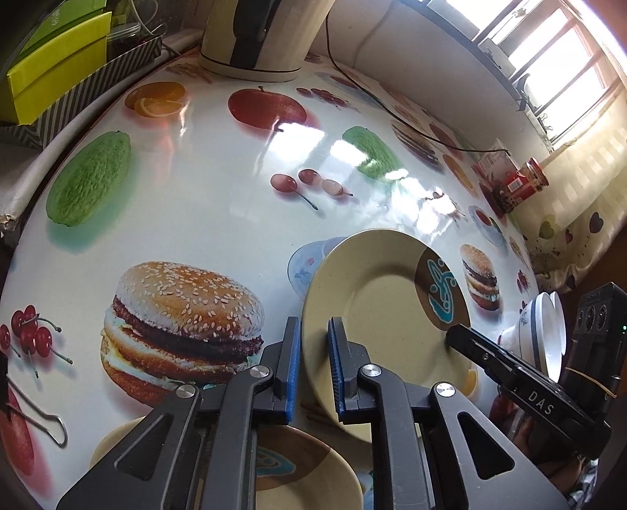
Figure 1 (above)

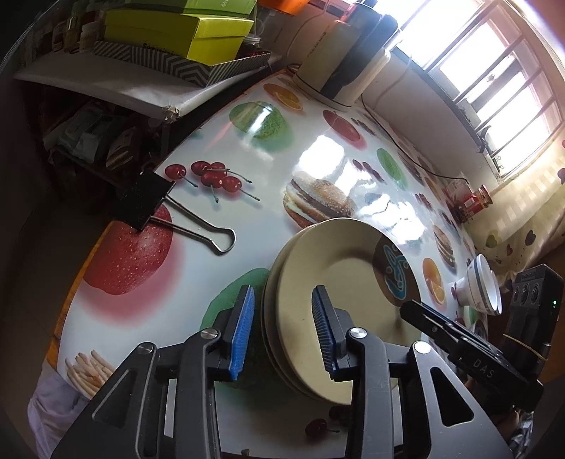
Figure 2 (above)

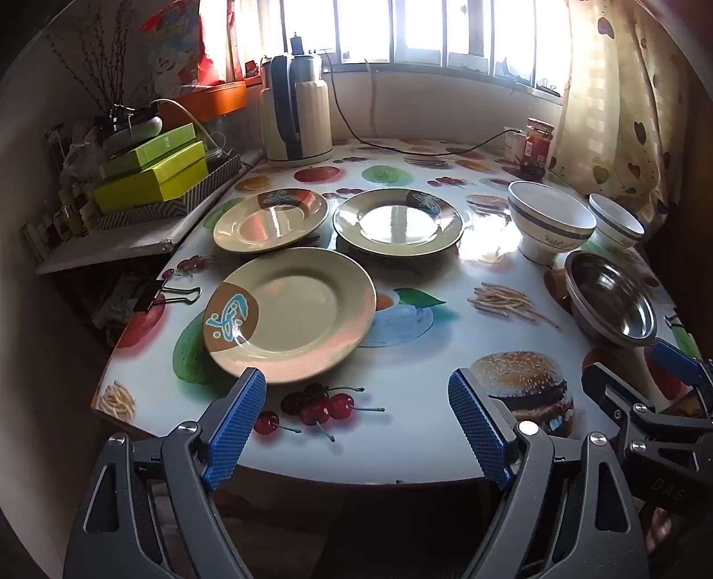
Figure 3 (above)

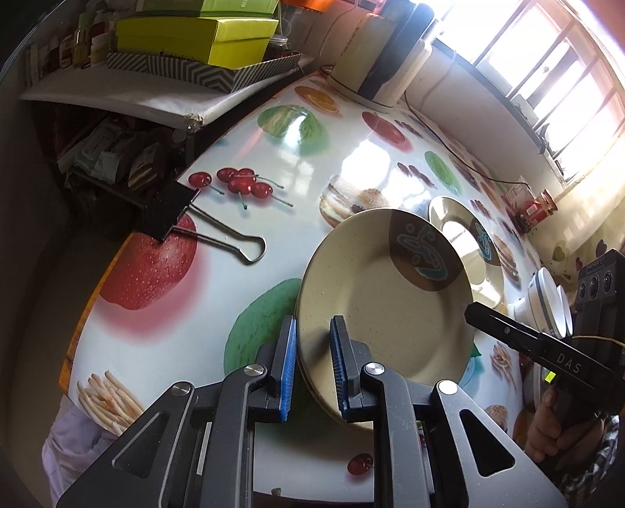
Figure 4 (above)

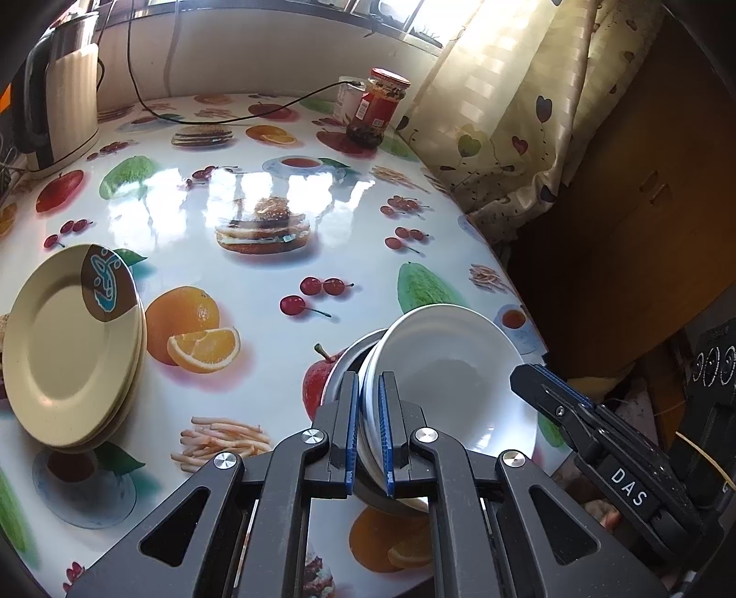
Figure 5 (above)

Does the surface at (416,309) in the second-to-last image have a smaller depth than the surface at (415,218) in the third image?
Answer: Yes
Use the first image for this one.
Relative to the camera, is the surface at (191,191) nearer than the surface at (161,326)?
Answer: No
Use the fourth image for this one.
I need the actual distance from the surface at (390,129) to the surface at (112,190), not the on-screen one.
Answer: Around 23.2 inches
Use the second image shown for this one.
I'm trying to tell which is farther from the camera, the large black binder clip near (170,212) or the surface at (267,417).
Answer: The large black binder clip near (170,212)
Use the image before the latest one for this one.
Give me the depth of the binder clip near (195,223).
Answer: Around 6.0 inches
